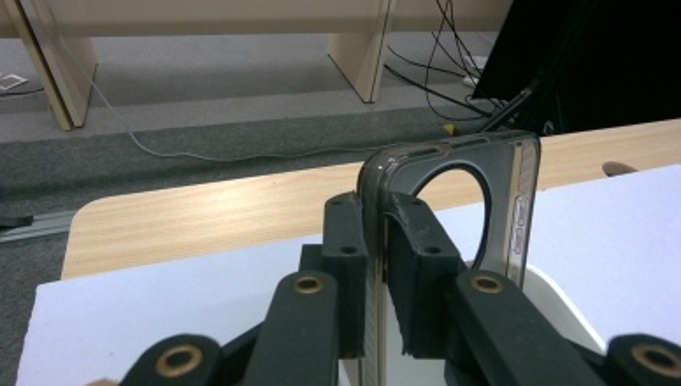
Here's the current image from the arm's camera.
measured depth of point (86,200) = 4 feet
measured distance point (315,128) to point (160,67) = 3 feet
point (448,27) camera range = 5 feet
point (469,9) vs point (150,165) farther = point (469,9)
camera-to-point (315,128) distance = 5 feet
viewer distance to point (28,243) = 3 feet
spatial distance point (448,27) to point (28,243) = 5 feet
